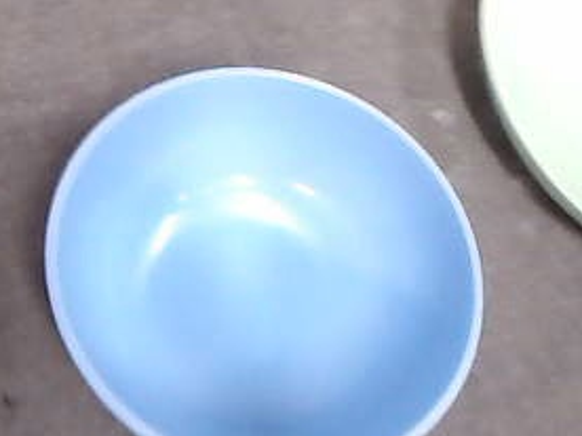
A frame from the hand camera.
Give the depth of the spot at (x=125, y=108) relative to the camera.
around 30.2 cm

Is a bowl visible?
yes

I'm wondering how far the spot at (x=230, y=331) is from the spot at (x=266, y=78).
around 8.6 cm

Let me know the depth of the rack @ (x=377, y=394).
not in the image

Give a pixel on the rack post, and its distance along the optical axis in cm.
no rack post in view

